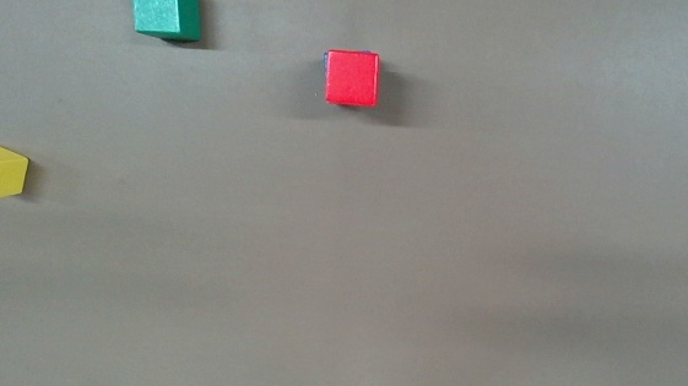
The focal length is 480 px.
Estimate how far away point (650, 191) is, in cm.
57.3
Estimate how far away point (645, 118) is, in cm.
54.9
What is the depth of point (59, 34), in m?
0.544
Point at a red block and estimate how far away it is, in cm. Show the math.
Position in the image: (350, 69)
Endpoints: (326, 78), (378, 78)
Size in the image = 378 - 326 = 52 px
True size ≈ 5.0 cm
Depth = focal length * true size / size in the image = 480 * 5.0 / 52 = 46.2 cm
